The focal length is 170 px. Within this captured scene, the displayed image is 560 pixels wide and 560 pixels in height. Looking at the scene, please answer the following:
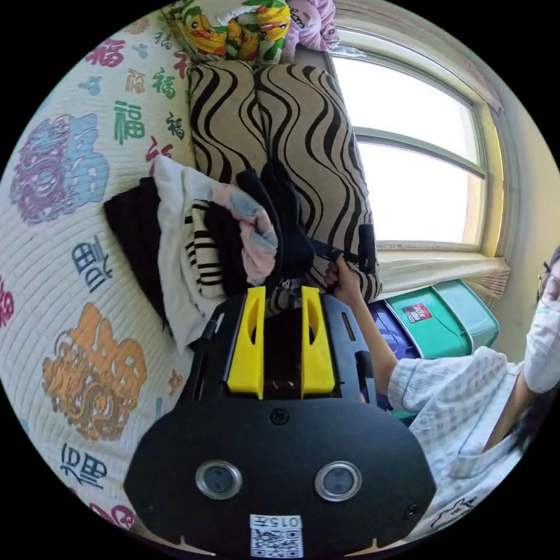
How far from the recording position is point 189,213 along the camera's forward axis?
0.179m

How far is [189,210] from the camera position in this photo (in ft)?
0.587

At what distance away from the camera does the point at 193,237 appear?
184 mm

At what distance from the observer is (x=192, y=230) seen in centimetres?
18.2

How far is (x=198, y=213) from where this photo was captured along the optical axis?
0.181 meters
